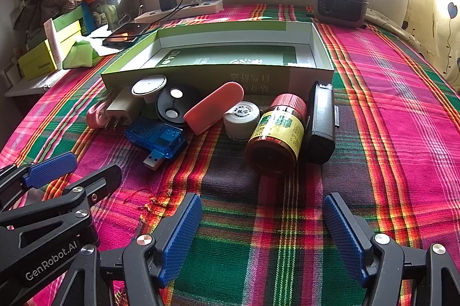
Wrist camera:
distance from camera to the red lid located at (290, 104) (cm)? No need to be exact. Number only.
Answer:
14
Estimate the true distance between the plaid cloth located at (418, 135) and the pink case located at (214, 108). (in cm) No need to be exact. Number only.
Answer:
18
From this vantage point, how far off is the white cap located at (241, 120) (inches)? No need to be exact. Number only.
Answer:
6
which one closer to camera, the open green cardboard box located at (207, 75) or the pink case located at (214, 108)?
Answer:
pink case
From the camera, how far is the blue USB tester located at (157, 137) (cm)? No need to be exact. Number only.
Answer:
15
